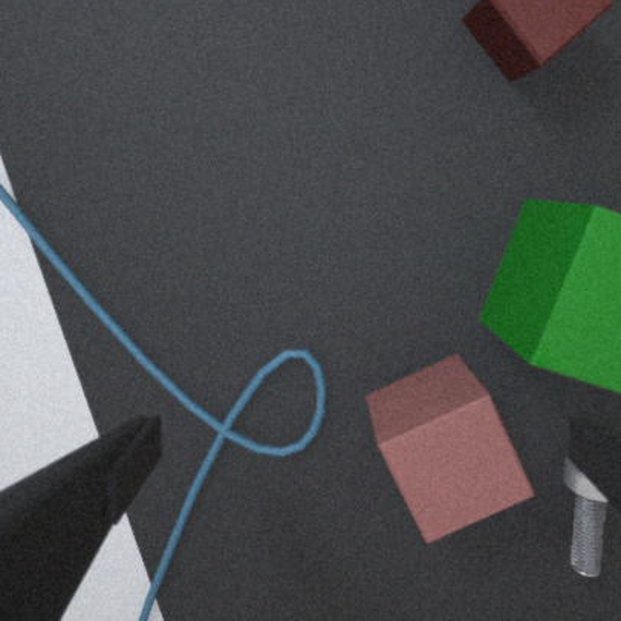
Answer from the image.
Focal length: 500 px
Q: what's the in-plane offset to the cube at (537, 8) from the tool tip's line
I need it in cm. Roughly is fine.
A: 5 cm right, 11 cm up.
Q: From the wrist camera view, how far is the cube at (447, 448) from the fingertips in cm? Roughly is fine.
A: 3 cm.
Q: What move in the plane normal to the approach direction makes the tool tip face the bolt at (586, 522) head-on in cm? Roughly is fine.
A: 8 cm right, 5 cm down.
